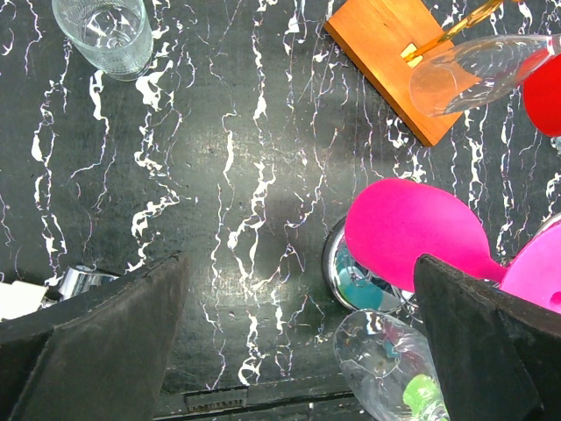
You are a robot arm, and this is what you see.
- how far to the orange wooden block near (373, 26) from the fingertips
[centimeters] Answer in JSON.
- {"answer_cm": 41.8}
